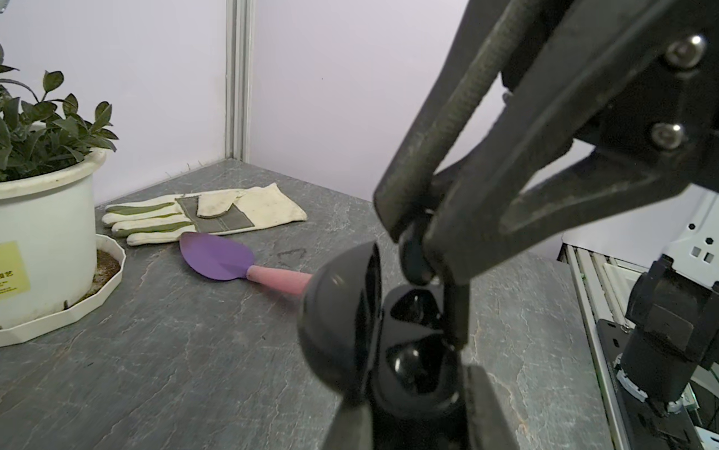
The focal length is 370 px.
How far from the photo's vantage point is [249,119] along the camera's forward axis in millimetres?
853

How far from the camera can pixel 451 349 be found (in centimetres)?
9.0

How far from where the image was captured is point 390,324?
9.2 cm

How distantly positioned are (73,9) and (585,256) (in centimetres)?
87.1

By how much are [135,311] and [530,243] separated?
0.449m

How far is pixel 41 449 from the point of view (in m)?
0.318

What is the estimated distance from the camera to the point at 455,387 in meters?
0.082

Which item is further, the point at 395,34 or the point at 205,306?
the point at 395,34

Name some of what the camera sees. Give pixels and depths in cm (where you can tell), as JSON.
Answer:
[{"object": "open black charging case", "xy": [390, 351], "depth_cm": 8.6}, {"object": "black earbud", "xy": [415, 254]}]

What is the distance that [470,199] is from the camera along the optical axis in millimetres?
67

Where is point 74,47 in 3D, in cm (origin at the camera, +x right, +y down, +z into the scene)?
(-37.8, -22.6, 53.7)

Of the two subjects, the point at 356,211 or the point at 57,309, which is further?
the point at 356,211

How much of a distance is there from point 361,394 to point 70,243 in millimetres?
421

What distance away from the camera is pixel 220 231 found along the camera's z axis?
0.574 meters

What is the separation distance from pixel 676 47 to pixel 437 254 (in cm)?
6.1

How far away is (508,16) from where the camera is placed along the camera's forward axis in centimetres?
7.5

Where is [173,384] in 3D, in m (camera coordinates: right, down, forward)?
(-0.158, 0.126, 0.370)

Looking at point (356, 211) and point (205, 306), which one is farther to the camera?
point (356, 211)
